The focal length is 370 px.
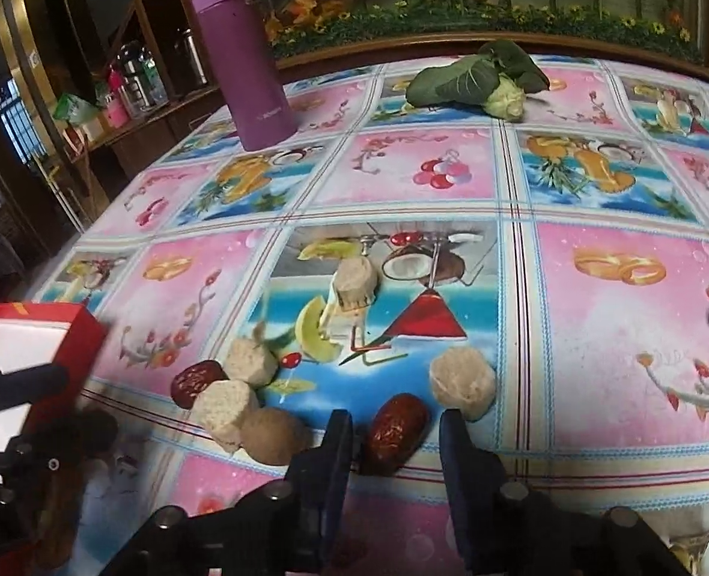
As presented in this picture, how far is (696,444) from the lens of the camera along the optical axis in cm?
8.4

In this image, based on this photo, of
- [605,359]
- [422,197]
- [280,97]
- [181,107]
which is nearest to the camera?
[605,359]

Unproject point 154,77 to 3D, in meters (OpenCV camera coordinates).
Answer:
(-0.915, -0.965, 1.290)

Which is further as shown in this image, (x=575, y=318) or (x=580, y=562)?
(x=575, y=318)

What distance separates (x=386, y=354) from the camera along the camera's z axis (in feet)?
0.497

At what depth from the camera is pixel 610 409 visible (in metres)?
0.107

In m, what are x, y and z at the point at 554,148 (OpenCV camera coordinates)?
(0.155, -0.117, 0.250)

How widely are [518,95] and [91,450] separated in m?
0.386

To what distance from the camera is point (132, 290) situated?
24.7cm

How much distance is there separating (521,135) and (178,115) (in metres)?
1.389

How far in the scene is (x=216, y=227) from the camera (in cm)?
26.9

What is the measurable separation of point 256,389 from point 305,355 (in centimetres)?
2.6

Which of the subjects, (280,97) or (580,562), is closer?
(580,562)

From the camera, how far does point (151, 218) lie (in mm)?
333

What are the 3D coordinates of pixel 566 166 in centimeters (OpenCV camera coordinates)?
(15.1, -9.3, 22.8)

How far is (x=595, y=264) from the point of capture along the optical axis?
0.516ft

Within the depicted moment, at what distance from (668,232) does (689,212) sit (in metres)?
0.043

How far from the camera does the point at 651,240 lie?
160 mm

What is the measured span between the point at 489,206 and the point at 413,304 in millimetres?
87

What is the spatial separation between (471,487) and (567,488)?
49 millimetres

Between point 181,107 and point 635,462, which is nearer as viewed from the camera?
point 635,462

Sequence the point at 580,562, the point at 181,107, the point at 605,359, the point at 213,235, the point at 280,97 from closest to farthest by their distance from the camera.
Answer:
the point at 580,562, the point at 605,359, the point at 213,235, the point at 280,97, the point at 181,107

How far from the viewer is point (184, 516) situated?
0.215 feet
